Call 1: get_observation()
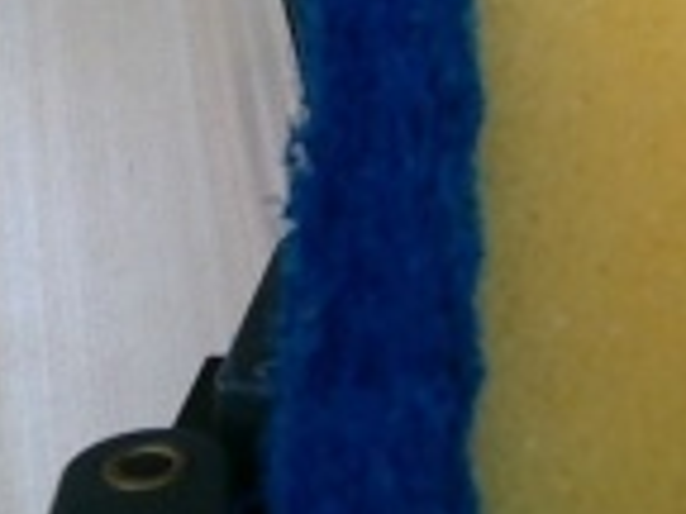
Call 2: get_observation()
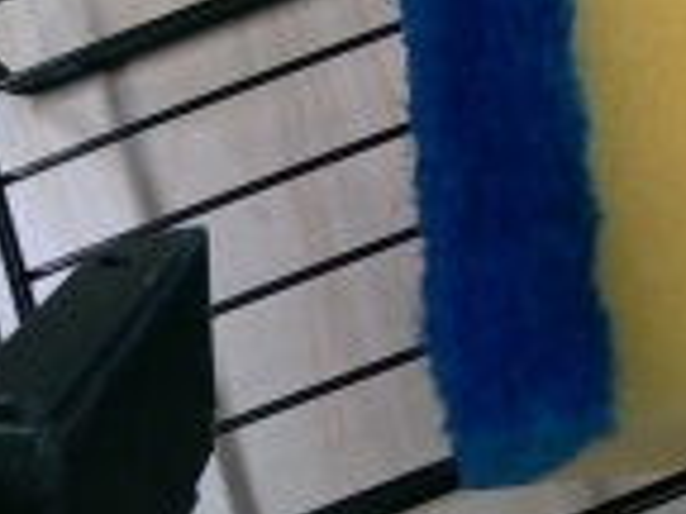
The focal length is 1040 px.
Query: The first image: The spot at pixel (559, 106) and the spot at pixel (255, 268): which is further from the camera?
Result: The spot at pixel (255, 268)
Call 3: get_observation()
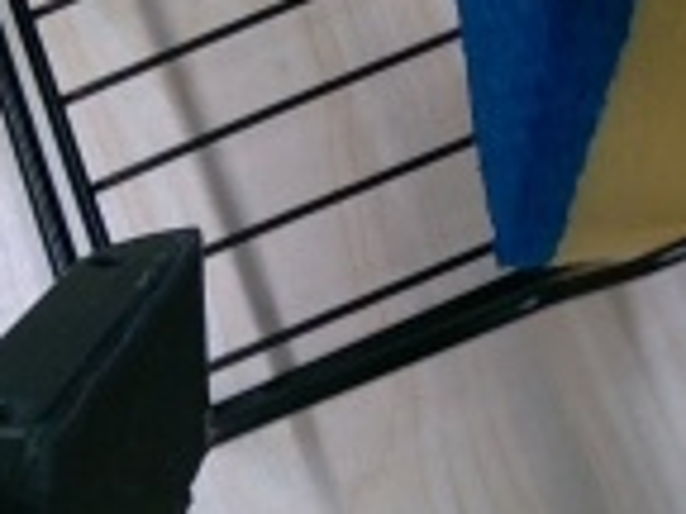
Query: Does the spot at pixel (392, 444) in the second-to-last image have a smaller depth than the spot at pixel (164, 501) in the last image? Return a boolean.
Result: False
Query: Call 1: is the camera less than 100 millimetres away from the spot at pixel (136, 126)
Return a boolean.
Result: False
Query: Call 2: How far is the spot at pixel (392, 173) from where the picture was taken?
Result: 205 millimetres
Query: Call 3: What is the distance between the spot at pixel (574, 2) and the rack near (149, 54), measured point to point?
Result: 155 millimetres
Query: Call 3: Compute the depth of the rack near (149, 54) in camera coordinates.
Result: 217 millimetres
